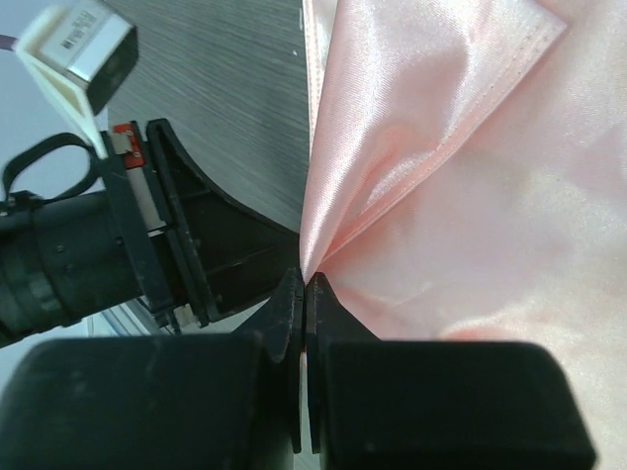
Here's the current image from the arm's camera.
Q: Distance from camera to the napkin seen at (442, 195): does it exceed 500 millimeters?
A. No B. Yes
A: A. No
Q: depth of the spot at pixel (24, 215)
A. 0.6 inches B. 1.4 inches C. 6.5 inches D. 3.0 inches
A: C. 6.5 inches
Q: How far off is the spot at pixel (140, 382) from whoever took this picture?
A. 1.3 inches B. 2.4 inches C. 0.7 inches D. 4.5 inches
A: A. 1.3 inches
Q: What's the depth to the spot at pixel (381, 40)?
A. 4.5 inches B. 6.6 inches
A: B. 6.6 inches
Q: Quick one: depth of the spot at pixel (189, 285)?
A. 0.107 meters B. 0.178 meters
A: B. 0.178 meters
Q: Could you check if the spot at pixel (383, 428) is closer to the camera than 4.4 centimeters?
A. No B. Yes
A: B. Yes
